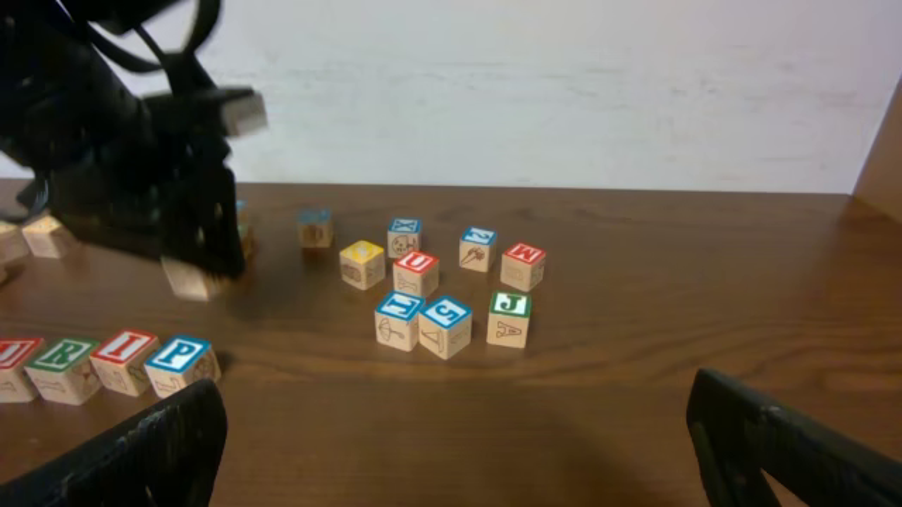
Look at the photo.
Q: To bring the yellow-topped cube located at (361, 258) to the green block located at (512, 304), is the motion to the right or to the left in the image?
A: right
Q: Check this for me: is the yellow-topped cube located at (361, 258) narrower than 10cm? Answer yes or no.
A: yes
